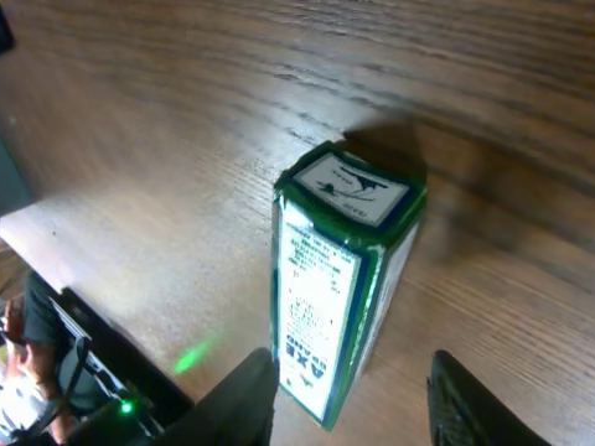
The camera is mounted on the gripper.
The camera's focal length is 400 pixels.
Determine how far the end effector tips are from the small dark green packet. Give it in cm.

About 3.9 cm

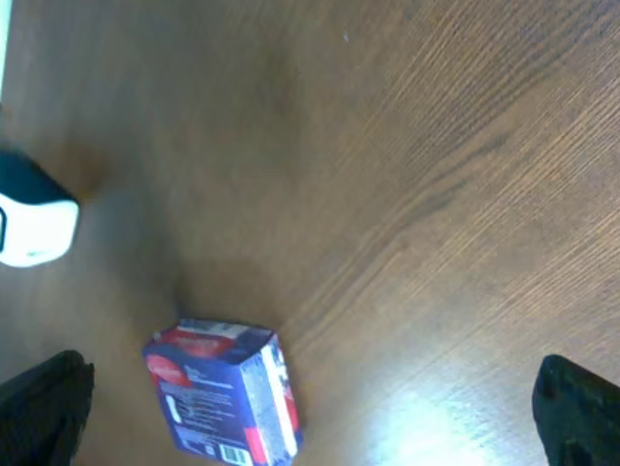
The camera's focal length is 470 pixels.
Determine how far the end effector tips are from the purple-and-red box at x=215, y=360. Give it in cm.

About 30.6 cm

